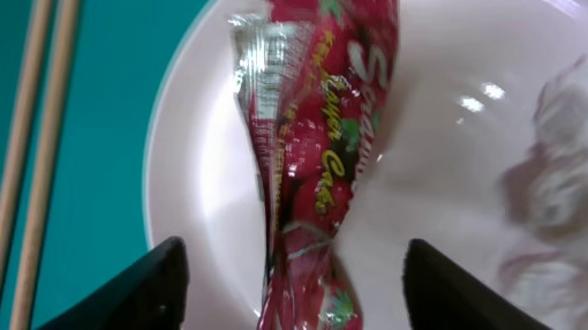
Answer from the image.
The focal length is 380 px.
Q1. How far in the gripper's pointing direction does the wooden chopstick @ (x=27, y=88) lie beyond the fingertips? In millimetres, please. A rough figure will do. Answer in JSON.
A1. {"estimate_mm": 98}

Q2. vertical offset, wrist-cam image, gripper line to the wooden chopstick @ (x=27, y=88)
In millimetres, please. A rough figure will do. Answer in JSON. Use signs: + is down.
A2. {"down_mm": -10}

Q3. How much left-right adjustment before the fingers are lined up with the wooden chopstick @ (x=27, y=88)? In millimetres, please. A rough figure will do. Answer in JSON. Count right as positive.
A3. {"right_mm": -131}

